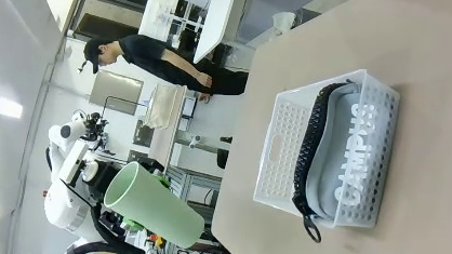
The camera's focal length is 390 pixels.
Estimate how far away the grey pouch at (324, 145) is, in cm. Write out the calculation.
True span: about 21.1 cm
Opposite edges: (307, 232), (337, 83)
Span in the image = sqrt((337 - 307)^2 + (232 - 83)^2) = 152 px
Depth = focal length * true span / span in the image = 390 * 21.1 / 152 = 54.1 cm
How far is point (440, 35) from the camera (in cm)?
46.3
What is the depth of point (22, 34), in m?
3.48
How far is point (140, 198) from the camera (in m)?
0.58
